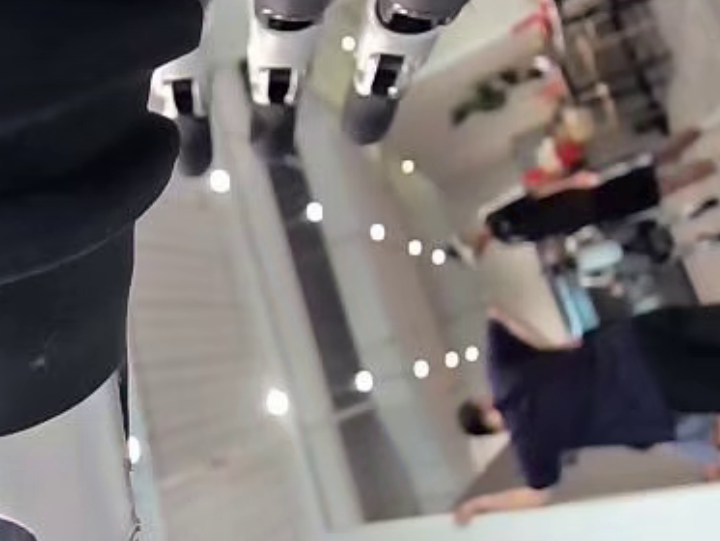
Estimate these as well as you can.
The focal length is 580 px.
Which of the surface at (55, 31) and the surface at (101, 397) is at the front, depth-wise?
Closer: the surface at (55, 31)
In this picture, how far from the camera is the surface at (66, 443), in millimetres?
It's roughly 64 millimeters from the lens.
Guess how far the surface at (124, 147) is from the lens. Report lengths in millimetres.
The camera is 46 millimeters from the surface at (124, 147).
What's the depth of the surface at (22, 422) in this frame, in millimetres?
Estimated at 58 millimeters.
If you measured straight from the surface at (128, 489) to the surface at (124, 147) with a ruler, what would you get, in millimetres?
Approximately 54 millimeters.
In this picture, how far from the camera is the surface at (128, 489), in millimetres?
Somewhere near 79 millimeters.
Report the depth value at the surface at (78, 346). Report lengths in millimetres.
The camera is 58 millimeters from the surface at (78, 346).
